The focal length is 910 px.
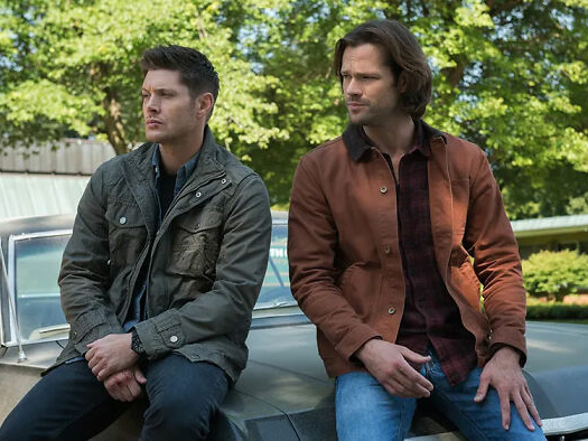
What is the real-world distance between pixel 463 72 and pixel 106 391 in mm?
15250

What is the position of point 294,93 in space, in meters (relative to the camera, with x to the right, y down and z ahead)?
(0.00, -2.37, 16.91)

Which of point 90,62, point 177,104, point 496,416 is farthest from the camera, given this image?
point 90,62

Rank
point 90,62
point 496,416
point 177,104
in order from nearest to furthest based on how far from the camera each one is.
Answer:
point 496,416 → point 177,104 → point 90,62

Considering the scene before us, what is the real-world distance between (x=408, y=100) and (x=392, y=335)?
749mm

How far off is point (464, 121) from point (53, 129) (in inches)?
329

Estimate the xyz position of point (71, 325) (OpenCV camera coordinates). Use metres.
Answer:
(-0.69, 0.33, 2.82)

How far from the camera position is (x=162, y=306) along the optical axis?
9.13 ft

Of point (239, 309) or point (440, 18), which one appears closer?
point (239, 309)

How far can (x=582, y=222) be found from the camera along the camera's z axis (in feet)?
119

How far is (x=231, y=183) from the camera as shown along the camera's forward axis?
9.49ft

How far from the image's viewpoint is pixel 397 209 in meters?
2.69

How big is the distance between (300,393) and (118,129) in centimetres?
1560

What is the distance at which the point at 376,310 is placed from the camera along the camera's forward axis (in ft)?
8.57

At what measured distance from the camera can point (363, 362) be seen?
2492 millimetres

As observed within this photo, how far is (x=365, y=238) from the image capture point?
268cm

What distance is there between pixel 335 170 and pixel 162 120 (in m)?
0.60

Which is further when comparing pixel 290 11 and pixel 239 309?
pixel 290 11

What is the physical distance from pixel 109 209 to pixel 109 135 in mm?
15579

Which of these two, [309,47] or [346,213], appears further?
[309,47]

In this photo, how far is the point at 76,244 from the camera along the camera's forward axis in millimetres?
2934

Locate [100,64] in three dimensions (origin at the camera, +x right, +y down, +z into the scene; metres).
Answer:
(-3.64, -2.94, 16.99)

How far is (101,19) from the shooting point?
14819mm
